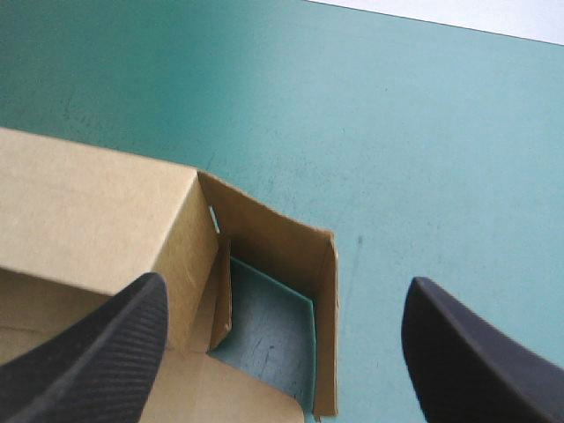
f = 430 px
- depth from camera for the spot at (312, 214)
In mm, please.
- 490 mm
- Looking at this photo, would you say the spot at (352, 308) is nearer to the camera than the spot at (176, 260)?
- No
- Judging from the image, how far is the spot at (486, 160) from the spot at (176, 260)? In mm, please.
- 391 mm
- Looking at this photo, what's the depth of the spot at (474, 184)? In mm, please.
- 515 mm
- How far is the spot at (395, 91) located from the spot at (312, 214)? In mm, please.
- 214 mm
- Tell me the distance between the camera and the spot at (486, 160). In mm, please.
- 531 mm
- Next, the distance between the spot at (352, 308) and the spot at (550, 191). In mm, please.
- 279 mm
